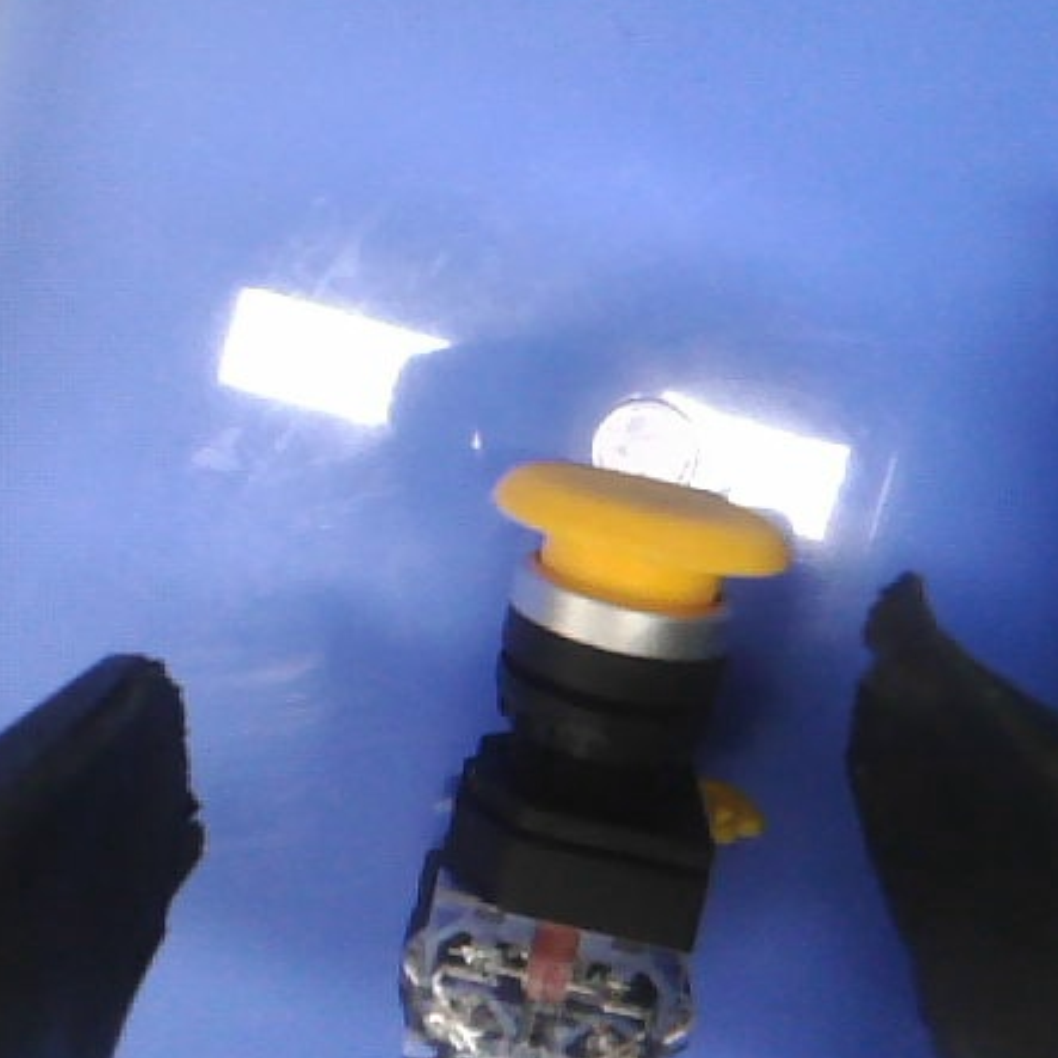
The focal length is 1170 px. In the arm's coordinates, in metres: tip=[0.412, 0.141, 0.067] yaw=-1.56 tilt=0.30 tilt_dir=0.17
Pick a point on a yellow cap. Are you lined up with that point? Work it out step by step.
Yellow cap: pixel (641, 543)
Spot straight below the gripper: (518, 719)
Gap right in the image ≈ 0.013 m
Gap up in the image ≈ 0.023 m
Image right, in the arm's axes = (cos(yaw), sin(yaw)) = (cos(-1.56), sin(-1.56)) = (0.011, -1.000)
Image up, in the arm's axes = (-sin(yaw), cos(yaw)) = (1.000, 0.011)
Move = gap right · image right + gap up · image up = 0.013 · (0.011, -1.000) + 0.023 · (1.000, 0.011) = (0.023, -0.013) m
New position = tip + move = (0.412, 0.141) + (0.023, -0.013) = (0.435, 0.128) m
Length of the move = √(0.023² + (-0.013)²) = 0.026 m
Lined up (within 0.02 m)? 0.026 ≥ 0.02, so no
